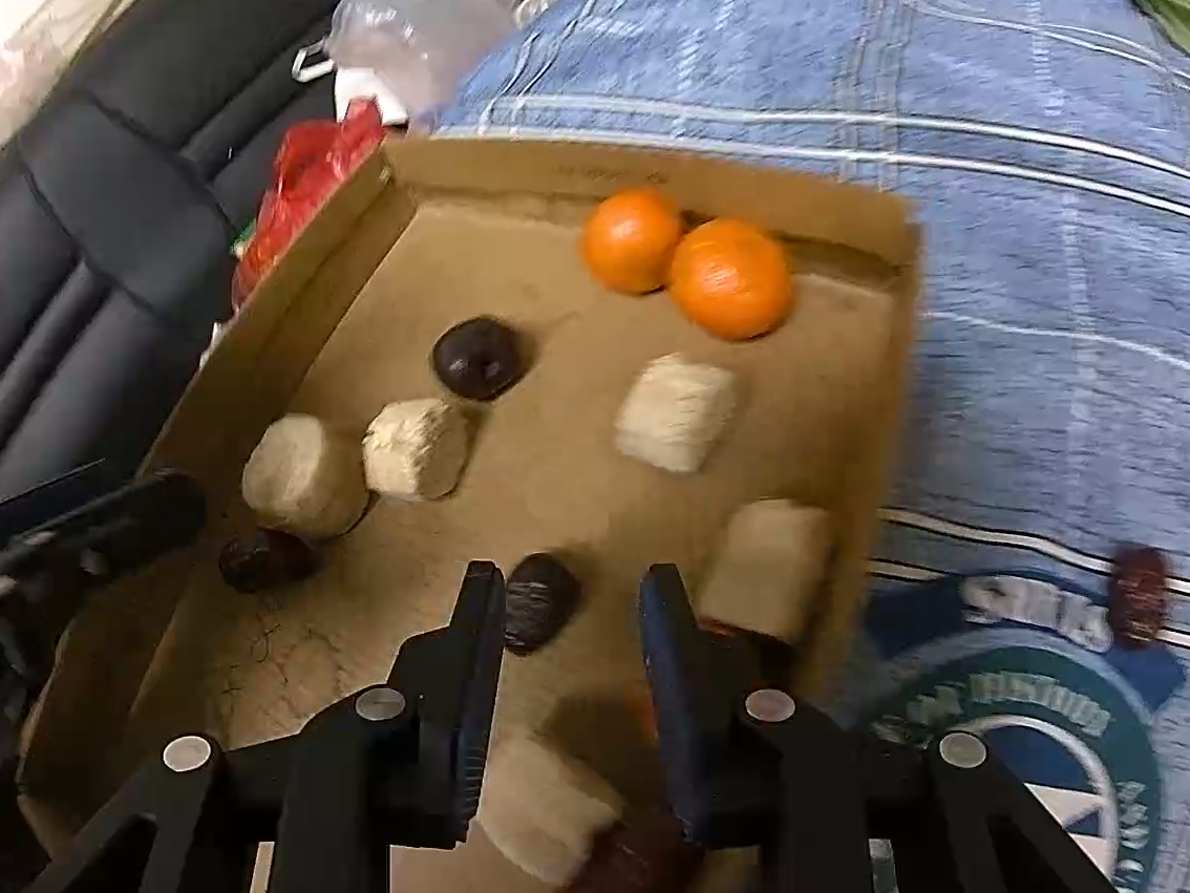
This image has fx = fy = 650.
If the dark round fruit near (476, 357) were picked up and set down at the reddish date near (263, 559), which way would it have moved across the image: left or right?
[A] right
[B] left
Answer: [B]
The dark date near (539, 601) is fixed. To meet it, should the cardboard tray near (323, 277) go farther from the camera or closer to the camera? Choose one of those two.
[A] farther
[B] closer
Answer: [B]
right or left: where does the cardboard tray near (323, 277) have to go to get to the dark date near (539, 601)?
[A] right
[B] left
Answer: [A]
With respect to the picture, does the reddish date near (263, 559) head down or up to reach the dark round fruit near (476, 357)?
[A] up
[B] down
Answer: [A]
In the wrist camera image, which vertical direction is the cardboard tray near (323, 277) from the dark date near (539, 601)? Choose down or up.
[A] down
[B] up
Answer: [B]
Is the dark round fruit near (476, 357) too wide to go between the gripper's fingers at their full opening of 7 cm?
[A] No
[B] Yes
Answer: [A]
